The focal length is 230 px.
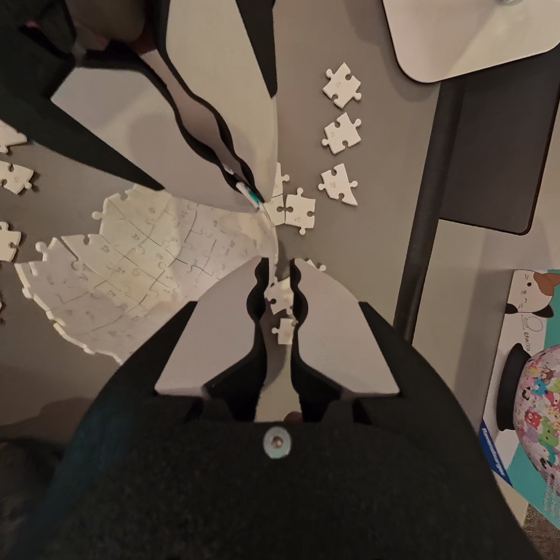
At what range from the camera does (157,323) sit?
17.8 cm

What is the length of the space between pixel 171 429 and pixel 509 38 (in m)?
0.388

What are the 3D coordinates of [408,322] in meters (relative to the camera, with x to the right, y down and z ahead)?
(0.126, 0.042, 0.230)

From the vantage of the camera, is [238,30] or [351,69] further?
[351,69]

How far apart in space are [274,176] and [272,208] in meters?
0.090

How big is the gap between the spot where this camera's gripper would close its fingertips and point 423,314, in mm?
172

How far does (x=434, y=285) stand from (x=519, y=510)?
255 millimetres

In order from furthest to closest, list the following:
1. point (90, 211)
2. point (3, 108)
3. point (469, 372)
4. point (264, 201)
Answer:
1. point (469, 372)
2. point (90, 211)
3. point (264, 201)
4. point (3, 108)

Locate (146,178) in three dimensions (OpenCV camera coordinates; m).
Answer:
(-0.055, -0.042, 0.096)

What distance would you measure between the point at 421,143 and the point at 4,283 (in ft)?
1.315

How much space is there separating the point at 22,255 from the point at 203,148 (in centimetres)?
22.2

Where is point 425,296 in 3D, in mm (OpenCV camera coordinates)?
(143, 16, 230)

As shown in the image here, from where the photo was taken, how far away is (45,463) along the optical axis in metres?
0.202

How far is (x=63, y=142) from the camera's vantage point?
78 millimetres

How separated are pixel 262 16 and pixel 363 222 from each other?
173 millimetres

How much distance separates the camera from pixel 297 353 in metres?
0.073

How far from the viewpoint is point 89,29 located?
7.8cm

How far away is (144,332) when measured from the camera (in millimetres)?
165

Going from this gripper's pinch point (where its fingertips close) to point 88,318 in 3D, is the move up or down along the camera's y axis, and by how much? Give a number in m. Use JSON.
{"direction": "down", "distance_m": 0.034}

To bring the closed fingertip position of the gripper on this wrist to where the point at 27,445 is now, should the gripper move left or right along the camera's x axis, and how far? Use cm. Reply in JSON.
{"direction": "left", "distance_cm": 22.7}

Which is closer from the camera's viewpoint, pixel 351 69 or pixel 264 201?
pixel 264 201

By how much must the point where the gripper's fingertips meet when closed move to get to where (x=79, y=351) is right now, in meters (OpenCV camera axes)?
(-0.182, 0.076, 0.071)

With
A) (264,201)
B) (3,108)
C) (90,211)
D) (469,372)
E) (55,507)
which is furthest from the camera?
(469,372)

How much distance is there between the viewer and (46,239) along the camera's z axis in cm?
20.8

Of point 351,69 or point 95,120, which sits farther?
point 351,69

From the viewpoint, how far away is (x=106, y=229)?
163 millimetres

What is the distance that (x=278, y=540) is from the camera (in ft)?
0.123
